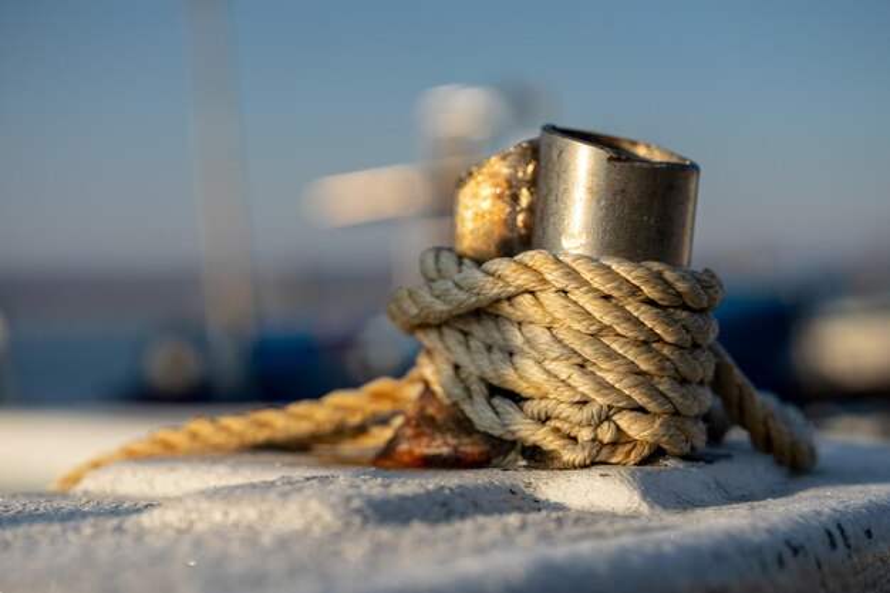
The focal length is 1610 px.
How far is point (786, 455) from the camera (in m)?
0.605
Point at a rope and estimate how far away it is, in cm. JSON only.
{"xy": [550, 363], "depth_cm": 53.8}
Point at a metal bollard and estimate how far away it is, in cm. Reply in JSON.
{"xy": [555, 219], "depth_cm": 56.7}
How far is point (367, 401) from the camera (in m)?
0.645
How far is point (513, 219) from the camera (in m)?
0.586
